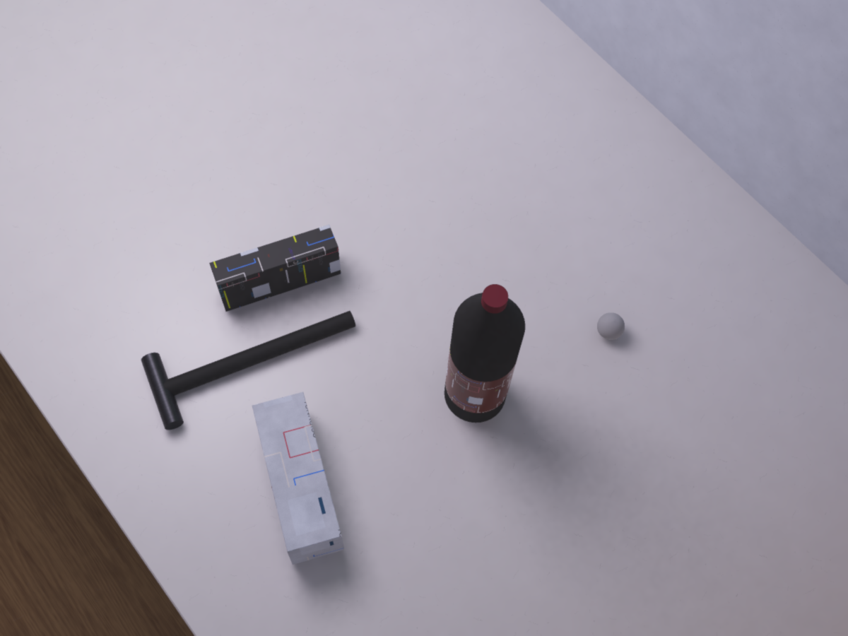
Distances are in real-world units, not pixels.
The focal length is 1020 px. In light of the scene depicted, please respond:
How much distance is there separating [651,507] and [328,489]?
0.441m

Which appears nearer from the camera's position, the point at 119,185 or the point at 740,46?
the point at 740,46

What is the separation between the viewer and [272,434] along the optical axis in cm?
133.5

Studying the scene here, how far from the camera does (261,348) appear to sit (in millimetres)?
1442

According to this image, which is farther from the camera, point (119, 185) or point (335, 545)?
point (119, 185)

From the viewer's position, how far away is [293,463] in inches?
51.95

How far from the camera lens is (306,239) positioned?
4.768 feet

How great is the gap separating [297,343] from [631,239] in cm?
53.4

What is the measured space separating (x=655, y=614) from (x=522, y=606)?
0.173 meters

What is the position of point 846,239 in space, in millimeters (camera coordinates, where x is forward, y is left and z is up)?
(1485, -615, 115)

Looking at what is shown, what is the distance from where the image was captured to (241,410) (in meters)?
1.429

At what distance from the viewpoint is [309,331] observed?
1.456 m

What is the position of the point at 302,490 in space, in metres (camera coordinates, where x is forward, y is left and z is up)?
(1.305, 0.156, -0.220)

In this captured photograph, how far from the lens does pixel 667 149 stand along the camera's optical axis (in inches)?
64.54

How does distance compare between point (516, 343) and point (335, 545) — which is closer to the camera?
point (516, 343)

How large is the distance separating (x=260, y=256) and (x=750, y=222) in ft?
2.474

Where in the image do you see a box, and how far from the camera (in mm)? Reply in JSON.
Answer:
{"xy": [297, 478], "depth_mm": 1311}

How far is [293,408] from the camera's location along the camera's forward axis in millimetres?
1351

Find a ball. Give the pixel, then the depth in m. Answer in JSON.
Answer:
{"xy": [610, 326], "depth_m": 1.460}
